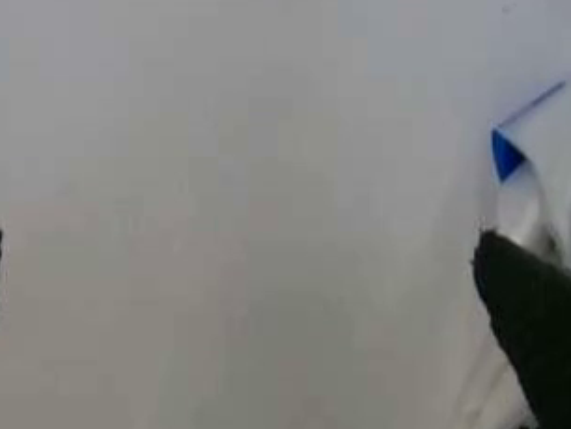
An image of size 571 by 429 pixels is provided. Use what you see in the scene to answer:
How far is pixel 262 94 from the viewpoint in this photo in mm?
478

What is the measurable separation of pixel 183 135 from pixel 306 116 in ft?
0.32

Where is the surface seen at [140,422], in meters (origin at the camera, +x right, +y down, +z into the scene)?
(-0.125, 0.136, 0.510)

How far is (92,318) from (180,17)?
20.1 centimetres

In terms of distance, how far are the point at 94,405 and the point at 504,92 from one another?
1.245ft

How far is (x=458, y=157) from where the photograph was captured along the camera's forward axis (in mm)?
486

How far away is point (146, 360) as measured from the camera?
503 millimetres

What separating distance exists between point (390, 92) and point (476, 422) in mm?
194

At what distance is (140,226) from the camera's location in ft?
1.61

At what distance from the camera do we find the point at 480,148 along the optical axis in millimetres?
485

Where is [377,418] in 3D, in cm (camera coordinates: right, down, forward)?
(7.4, 12.6, 51.0)

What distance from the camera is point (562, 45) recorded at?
477 millimetres

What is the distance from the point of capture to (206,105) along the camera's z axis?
478mm

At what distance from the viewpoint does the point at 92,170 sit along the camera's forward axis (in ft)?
1.58

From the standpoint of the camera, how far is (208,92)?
47.7 centimetres

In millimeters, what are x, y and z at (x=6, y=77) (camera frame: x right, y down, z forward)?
(-229, -85, 472)

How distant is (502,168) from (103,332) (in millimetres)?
328

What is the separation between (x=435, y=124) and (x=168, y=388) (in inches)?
10.50
